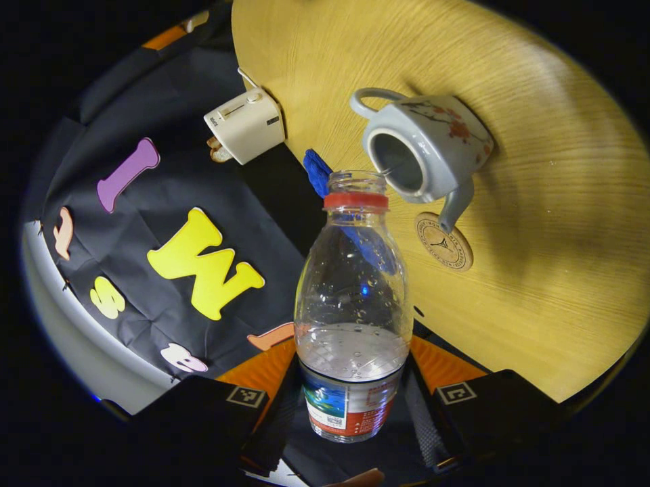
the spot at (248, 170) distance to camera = 60.6 cm
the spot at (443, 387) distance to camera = 5.8 cm
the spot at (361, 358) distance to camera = 7.9 cm
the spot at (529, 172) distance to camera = 9.1 cm
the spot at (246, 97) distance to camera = 38.9 cm
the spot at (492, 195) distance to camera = 14.1 cm
